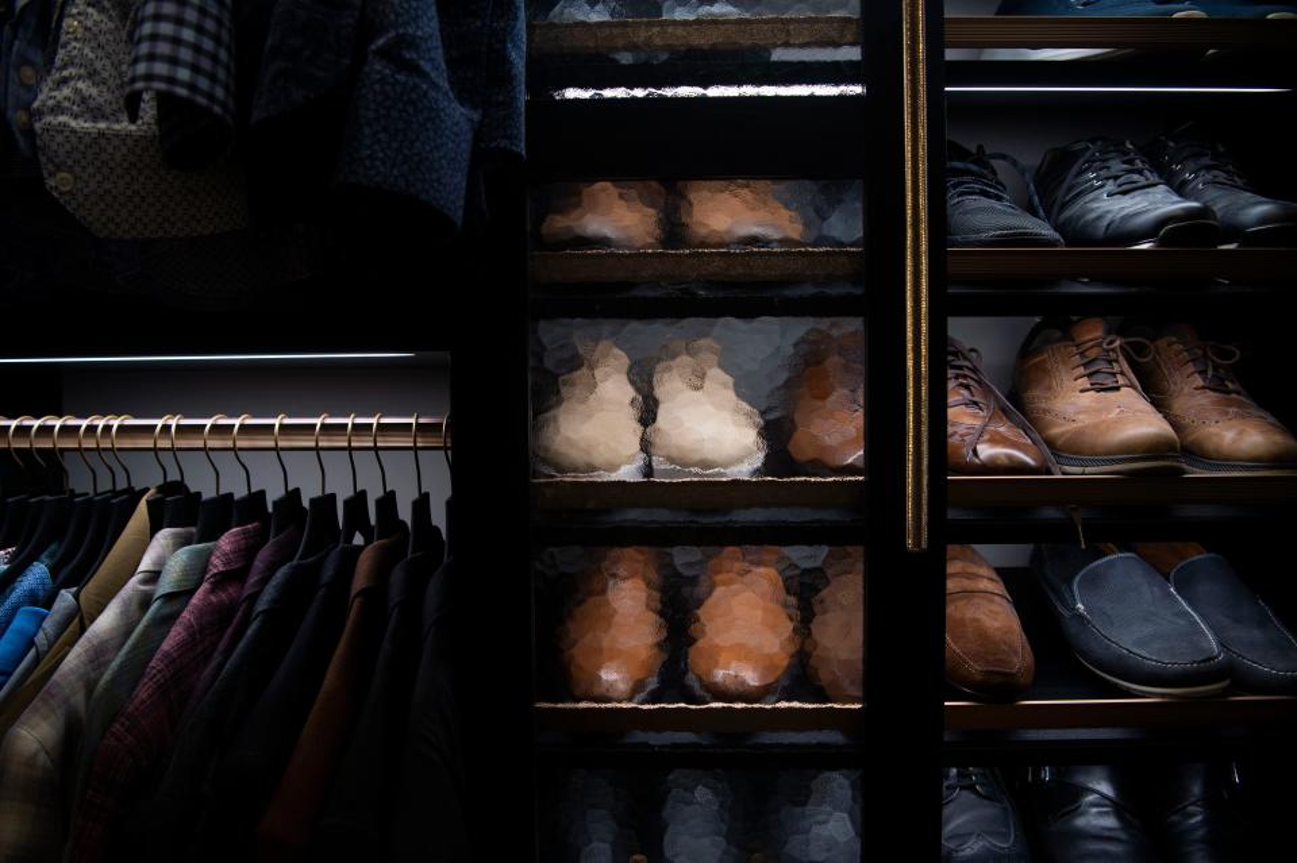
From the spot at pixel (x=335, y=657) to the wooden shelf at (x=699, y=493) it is 12.9 inches.
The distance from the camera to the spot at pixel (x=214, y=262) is 26.8 inches.
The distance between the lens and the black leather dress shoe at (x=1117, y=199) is 32.1 inches.
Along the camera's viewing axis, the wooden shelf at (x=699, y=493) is 28.6 inches out.
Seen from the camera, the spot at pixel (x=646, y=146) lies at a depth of 27.9 inches.
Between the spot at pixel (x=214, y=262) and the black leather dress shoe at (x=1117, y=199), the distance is 32.8 inches.
